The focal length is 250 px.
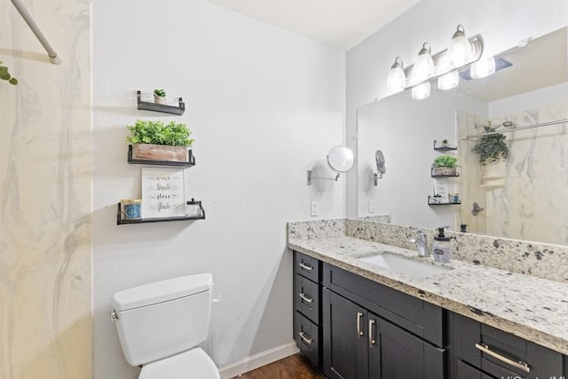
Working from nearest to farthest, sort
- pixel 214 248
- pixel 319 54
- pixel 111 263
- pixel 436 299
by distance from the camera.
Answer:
pixel 436 299
pixel 111 263
pixel 214 248
pixel 319 54

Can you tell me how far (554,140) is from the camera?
1.09 metres

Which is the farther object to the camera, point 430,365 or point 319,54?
point 319,54

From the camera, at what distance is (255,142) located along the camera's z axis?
1.79 metres

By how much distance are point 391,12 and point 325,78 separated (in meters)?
0.62

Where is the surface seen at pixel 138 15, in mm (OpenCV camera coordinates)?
(-823, -982, 1440)

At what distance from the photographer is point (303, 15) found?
177 centimetres

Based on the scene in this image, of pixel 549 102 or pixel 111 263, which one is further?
pixel 111 263

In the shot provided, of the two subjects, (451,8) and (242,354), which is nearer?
(451,8)

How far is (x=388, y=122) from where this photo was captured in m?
1.89

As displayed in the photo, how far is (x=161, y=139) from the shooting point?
137 cm

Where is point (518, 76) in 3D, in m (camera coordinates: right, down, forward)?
(1.13, -0.55, 1.22)

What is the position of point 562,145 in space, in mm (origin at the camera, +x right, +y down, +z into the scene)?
(1180, -187, 1066)

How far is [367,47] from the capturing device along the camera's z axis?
6.63 feet

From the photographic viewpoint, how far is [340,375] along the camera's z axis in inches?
56.5

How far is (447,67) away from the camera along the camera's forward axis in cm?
145

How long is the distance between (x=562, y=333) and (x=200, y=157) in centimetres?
168

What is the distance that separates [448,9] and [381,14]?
0.43 meters

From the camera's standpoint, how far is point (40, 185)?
4.08 feet

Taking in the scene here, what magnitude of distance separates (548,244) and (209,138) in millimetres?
1814

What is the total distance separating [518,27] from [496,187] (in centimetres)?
76

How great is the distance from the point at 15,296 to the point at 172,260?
2.27ft

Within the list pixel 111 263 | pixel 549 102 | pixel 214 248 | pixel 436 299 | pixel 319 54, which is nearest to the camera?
pixel 436 299
